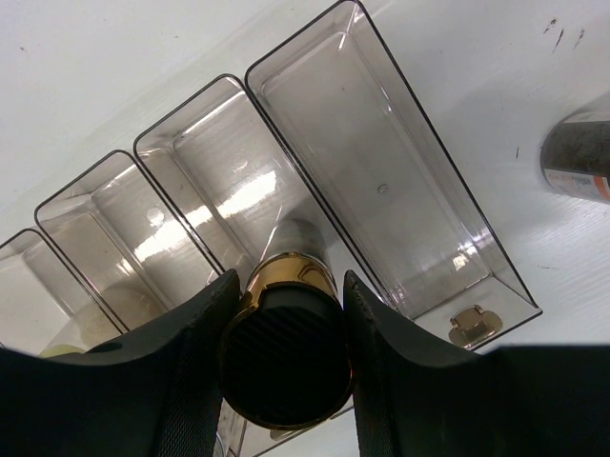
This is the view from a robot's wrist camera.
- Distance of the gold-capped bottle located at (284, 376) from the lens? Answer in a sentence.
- Along the camera's viewing axis, the gold-capped bottle located at (284, 376) is 10.7 cm out.
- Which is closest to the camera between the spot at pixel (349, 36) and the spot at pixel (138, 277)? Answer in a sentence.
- Between the spot at pixel (349, 36) and the spot at pixel (138, 277), the one more in the foreground is the spot at pixel (349, 36).
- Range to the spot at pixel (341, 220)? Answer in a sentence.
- The spot at pixel (341, 220) appears at a camera distance of 29.2 cm.
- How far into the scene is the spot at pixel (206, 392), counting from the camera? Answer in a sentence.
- The distance between the lens and the spot at pixel (206, 392) is 10.1 cm.
